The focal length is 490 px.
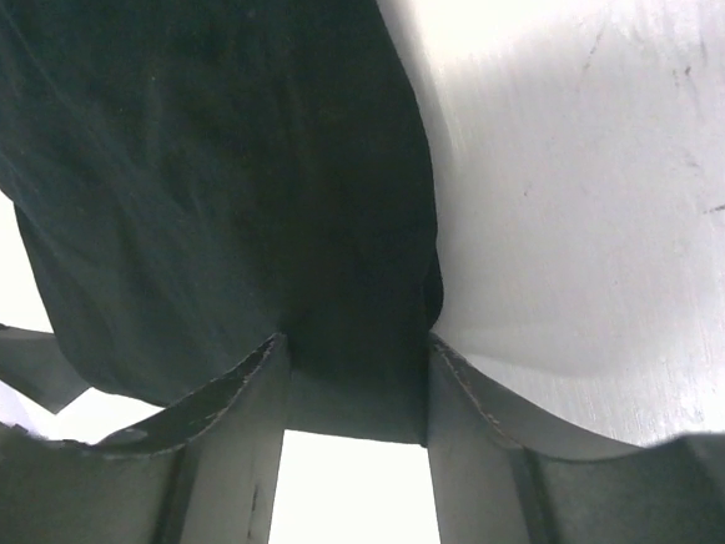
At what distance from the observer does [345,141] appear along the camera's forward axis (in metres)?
0.123

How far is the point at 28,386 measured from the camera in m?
0.304

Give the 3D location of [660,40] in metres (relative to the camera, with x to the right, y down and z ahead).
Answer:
(0.054, -0.042, 0.088)

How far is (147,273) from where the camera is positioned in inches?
8.35

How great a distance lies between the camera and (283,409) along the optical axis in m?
0.136

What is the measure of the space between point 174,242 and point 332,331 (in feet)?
0.254

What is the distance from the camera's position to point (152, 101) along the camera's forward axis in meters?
0.155

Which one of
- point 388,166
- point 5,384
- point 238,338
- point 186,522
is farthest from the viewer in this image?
point 5,384

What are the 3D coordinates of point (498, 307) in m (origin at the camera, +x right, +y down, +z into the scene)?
(0.037, 0.010, 0.131)

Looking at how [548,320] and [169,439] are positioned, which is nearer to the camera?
[169,439]

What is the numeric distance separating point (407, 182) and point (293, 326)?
0.066 metres

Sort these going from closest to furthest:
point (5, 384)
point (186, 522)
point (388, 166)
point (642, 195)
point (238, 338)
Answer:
point (186, 522)
point (642, 195)
point (388, 166)
point (238, 338)
point (5, 384)

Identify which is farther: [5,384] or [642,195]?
[5,384]

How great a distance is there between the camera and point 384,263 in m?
0.131

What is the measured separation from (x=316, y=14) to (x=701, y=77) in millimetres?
79

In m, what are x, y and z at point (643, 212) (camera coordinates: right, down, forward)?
(0.058, -0.012, 0.101)

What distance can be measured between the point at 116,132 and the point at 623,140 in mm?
160

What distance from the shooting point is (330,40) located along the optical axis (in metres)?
0.114

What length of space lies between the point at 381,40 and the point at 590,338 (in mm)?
86

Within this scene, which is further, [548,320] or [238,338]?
[238,338]

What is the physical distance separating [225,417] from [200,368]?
0.146 meters

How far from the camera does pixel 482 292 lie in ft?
0.434

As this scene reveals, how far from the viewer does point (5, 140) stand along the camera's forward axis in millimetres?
218
